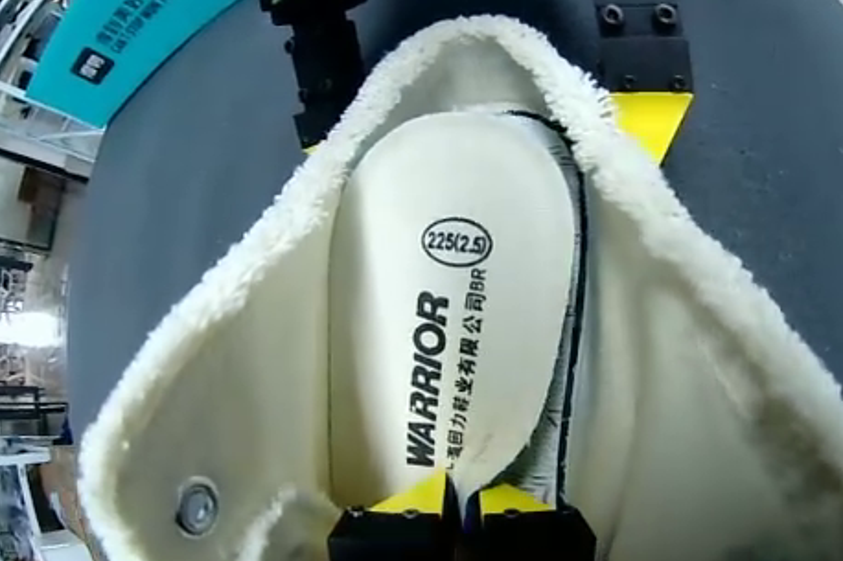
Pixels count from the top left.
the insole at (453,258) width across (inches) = 2.2
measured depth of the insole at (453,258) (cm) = 8.7
